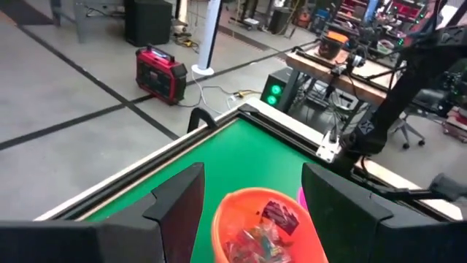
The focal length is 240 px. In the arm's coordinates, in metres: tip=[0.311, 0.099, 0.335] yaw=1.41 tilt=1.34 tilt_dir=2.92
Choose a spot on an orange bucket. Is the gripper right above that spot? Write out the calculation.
Orange bucket: at (266, 226)
Spot straight below the gripper: below the picture
Offset right in the picture: about 0.106 m
Offset up in the picture: about 0.159 m
Picture right, in the arm's axes = (cos(yaw), sin(yaw)) = (cos(1.41), sin(1.41)) = (0.160, 0.987)
Picture up, in the arm's axes = (-sin(yaw), cos(yaw)) = (-0.987, 0.160)
Move = offset right * picture right + offset up * picture up = 0.106 * (0.160, 0.987) + 0.159 * (-0.987, 0.160) = (-0.140, 0.130) m
Target = tip + move = (0.311, 0.099) + (-0.140, 0.130) = (0.171, 0.229) m
Distance to move = sqrt((-0.140)^2 + 0.130^2) = 0.191 m
Lined up (within 0.02 m)? 0.191 >= 0.02, so no
